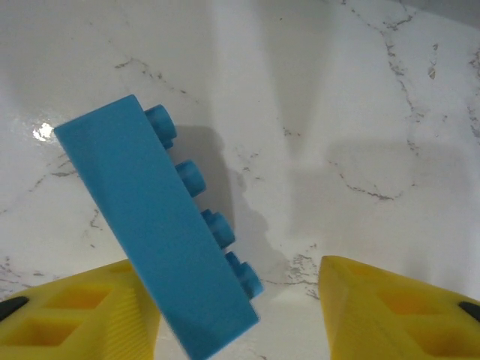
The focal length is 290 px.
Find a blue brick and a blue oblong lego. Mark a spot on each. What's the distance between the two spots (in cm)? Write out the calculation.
Blue brick: at (115, 144), depth: about 6.7 cm
Blue oblong lego: at (189, 172), depth: about 7.6 cm
Gap across the image: about 1.7 cm
Depth gap = 7.6 - 6.7 = 0.9 cm
Straight-line distance = sqrt(gap across the image^2 + depth gap^2) = sqrt(1.7^2 + 0.9^2) = 1.9 cm
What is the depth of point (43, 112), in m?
0.093
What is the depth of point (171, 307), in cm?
7.1
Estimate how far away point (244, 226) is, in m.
0.103
